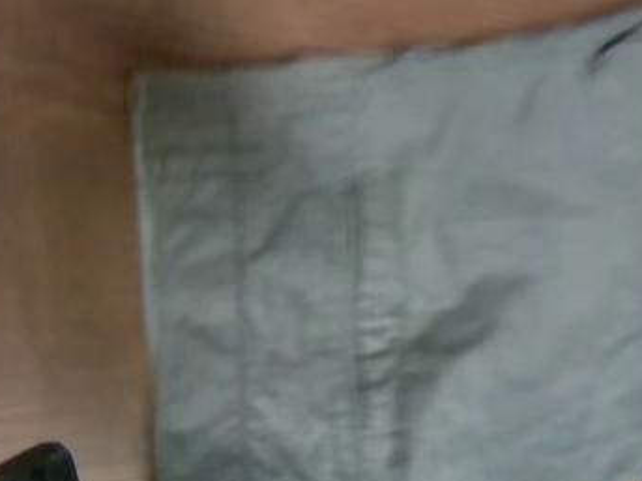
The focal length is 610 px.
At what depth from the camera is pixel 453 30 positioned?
1.178 ft

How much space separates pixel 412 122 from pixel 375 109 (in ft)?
0.076

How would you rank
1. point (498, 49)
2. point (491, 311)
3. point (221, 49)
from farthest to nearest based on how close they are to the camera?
point (498, 49) > point (491, 311) > point (221, 49)

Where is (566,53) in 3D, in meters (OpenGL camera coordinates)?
(0.158, 0.120, -0.383)

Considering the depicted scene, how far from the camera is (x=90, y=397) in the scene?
26.8 centimetres

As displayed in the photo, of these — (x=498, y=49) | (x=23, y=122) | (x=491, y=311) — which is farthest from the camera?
(x=498, y=49)

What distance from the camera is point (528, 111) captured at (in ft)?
1.199

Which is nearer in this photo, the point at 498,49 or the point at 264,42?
the point at 264,42

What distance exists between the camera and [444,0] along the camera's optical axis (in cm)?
36.0

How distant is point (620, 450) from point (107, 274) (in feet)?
0.985

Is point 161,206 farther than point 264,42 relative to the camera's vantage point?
No

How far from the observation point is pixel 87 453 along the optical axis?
0.863ft

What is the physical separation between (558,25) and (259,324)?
271 millimetres

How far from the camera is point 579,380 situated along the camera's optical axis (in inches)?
13.49

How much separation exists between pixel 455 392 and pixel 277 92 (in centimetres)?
18.3

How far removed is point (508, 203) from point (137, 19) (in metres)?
0.220

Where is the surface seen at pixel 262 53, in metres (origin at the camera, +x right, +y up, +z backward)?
(-0.029, 0.096, -0.320)

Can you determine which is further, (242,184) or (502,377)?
(502,377)

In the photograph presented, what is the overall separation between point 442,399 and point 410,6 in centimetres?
22.3

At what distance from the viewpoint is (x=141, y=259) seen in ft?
0.933

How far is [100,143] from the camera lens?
0.288 metres

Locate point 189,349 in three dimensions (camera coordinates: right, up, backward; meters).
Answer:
(-0.060, -0.050, -0.283)

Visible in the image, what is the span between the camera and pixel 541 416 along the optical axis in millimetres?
331
